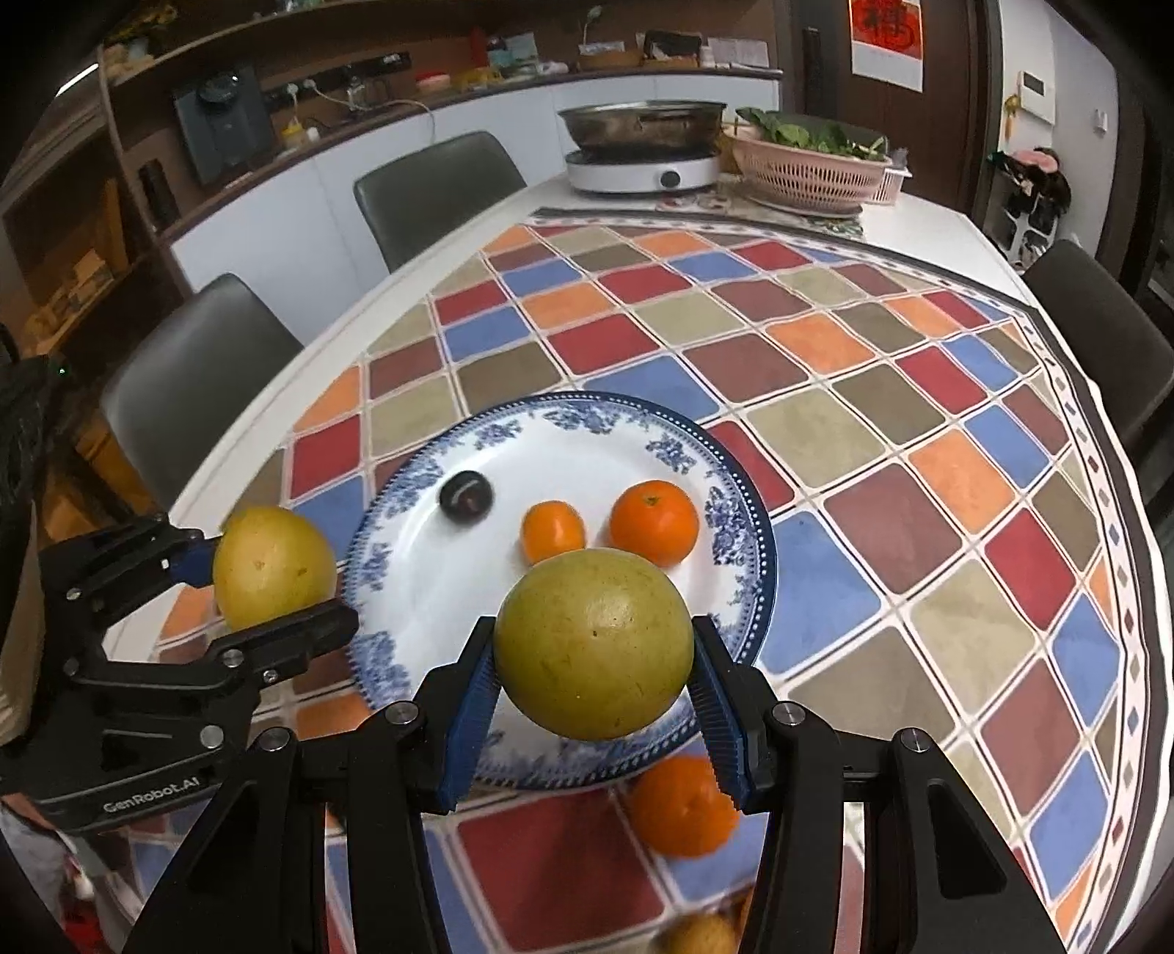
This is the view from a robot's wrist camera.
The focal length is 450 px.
true width of the green fruit near x=593, y=637: 1.9 in
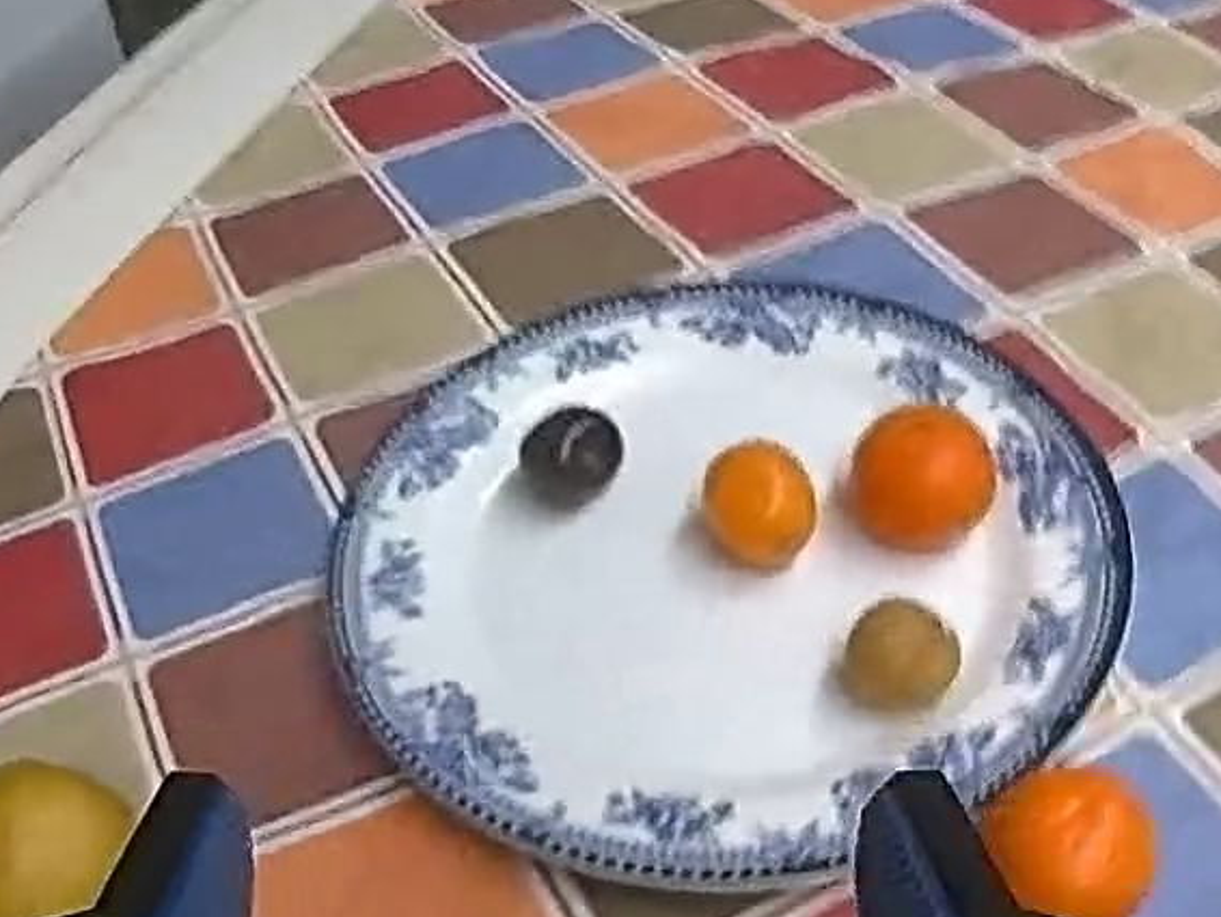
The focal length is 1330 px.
true width of the blue-rimmed plate near x=587, y=685: 8.4 in
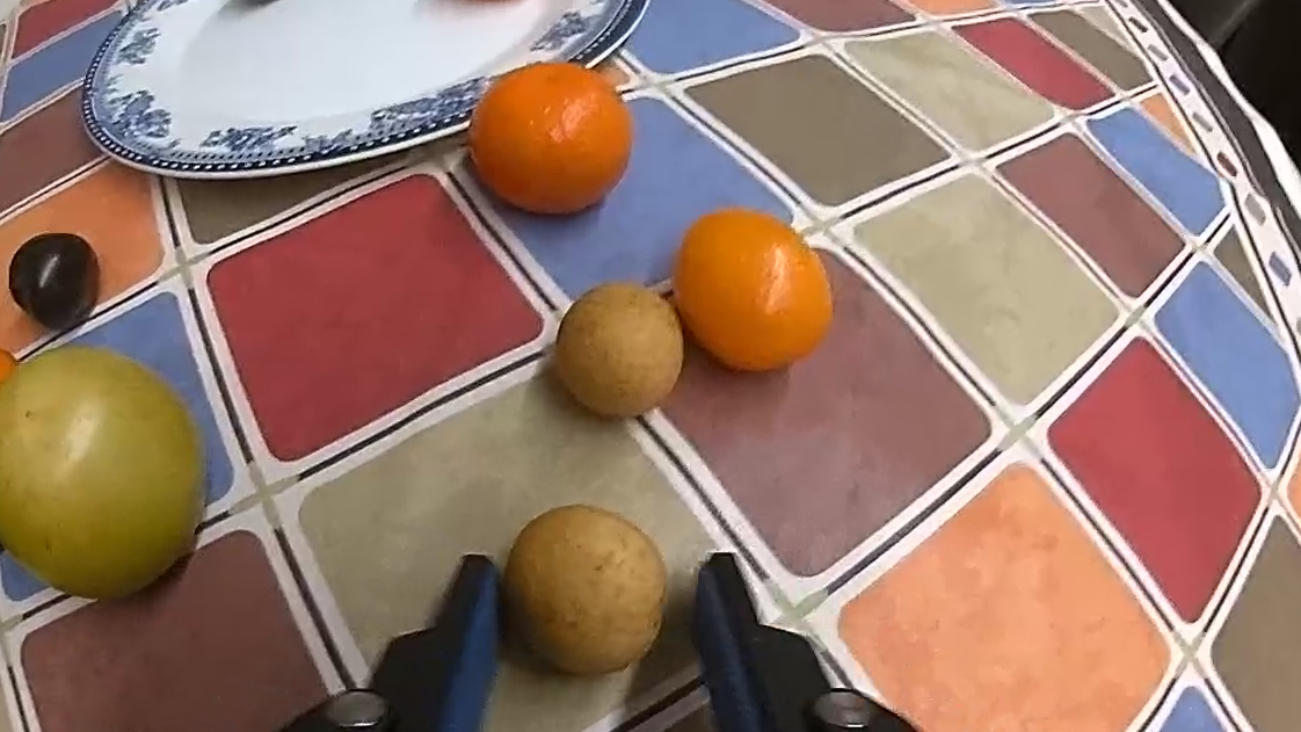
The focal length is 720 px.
true width of the brown round fruit near x=583, y=580: 1.0 in
